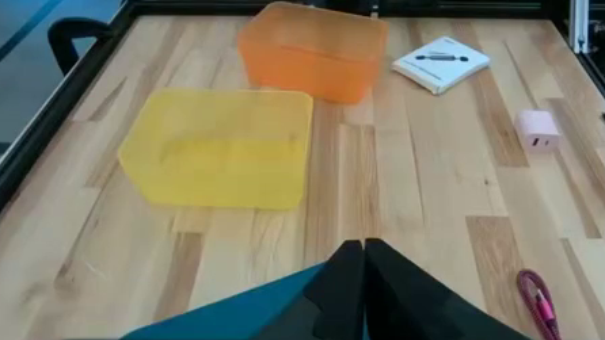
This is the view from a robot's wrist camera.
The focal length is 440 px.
Input: Less than 70 cm between the lens and the surface at (198, 187)? (Y/N)
Output: Y
Input: Say how far the surface at (15, 91) is from the surface at (311, 140). (in cm) A rough figure will do.
Output: about 221 cm
Input: How much distance lies between the surface at (391, 259) and the surface at (236, 218), point to point, in cm? A rough figure will do.
Output: about 38 cm
